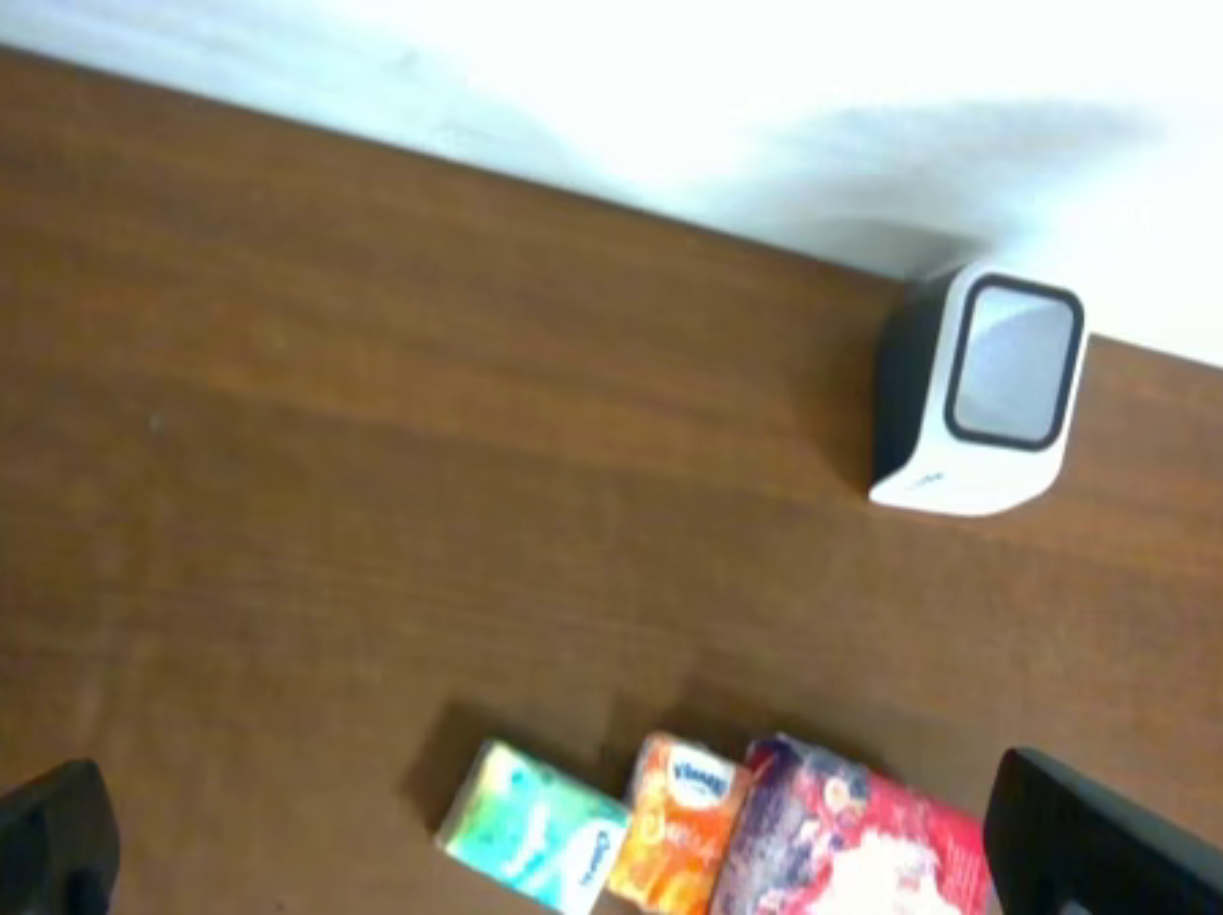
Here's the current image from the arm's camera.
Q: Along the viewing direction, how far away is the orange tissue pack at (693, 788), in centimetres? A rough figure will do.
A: 42 cm
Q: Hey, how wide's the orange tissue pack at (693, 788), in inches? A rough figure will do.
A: 2 in
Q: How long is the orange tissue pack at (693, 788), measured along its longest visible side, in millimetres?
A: 79 mm
